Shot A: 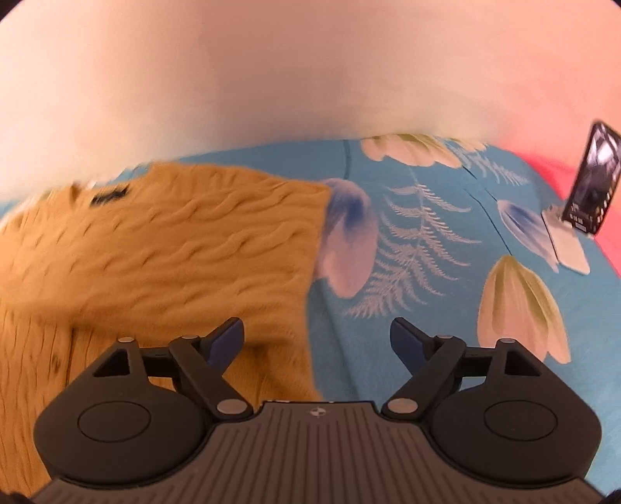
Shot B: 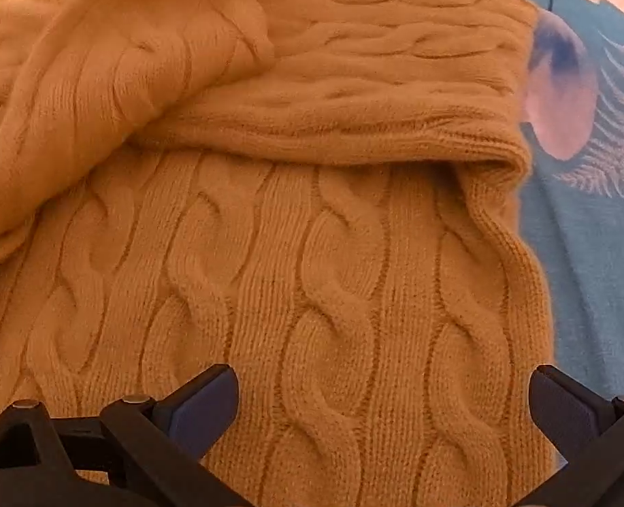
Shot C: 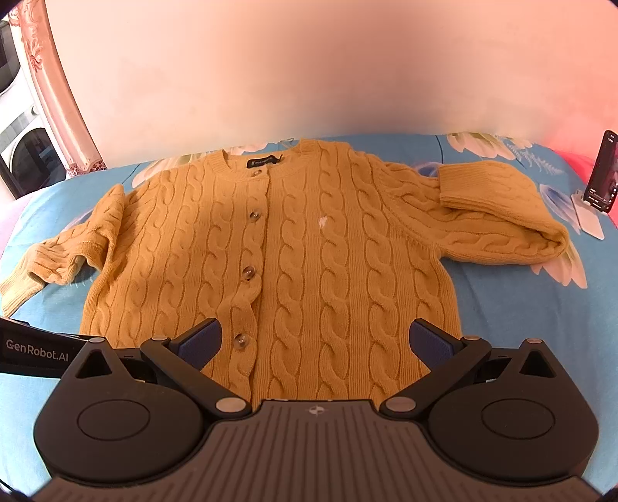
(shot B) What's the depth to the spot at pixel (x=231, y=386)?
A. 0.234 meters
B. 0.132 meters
B.
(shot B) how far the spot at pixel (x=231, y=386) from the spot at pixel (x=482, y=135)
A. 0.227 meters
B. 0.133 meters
B.
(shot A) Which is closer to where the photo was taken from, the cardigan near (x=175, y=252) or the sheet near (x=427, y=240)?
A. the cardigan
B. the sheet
A.
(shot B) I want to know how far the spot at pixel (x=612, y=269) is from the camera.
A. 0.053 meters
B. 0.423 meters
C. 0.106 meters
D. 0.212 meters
D.
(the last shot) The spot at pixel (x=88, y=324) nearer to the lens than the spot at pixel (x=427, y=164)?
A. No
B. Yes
B.
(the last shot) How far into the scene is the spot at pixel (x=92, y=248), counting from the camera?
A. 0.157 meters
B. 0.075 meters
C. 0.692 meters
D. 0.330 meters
D.
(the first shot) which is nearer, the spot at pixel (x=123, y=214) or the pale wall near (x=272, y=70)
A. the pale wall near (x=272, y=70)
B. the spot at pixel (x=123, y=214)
B.
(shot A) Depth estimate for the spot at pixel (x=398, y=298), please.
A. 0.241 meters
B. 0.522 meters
A.
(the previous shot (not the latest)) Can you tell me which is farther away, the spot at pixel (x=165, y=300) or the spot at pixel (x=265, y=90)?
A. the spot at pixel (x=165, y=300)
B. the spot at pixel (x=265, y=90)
B.
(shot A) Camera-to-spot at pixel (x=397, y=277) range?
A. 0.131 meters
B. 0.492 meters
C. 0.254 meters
C.
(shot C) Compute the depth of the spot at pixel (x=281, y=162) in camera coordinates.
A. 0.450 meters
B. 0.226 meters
A.
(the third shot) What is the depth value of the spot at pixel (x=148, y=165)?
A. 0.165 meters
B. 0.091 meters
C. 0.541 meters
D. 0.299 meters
C.
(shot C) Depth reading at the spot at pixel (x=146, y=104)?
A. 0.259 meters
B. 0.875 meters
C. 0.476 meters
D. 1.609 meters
C.
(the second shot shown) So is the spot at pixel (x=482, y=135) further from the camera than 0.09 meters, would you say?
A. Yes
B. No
A.
